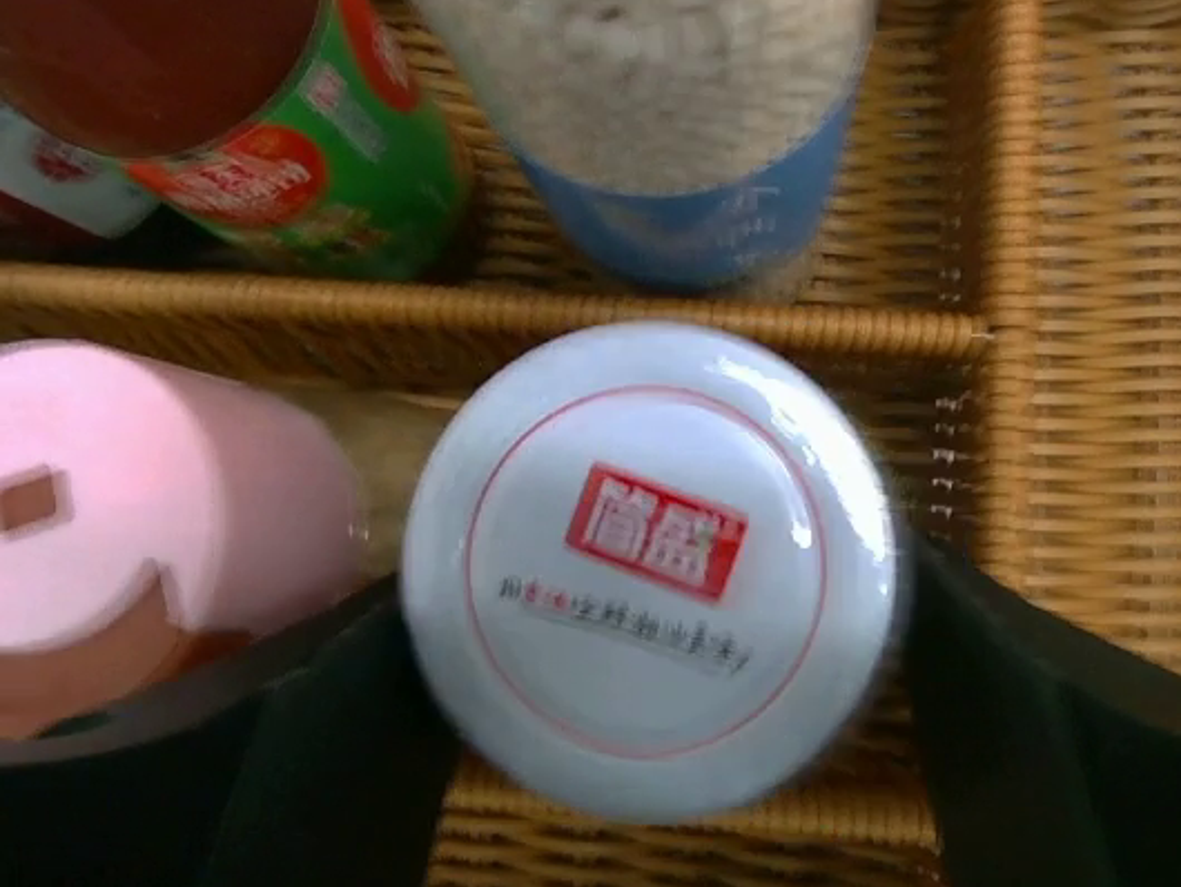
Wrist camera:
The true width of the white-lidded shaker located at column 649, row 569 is 57 mm.
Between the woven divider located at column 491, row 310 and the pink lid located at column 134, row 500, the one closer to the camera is the pink lid.
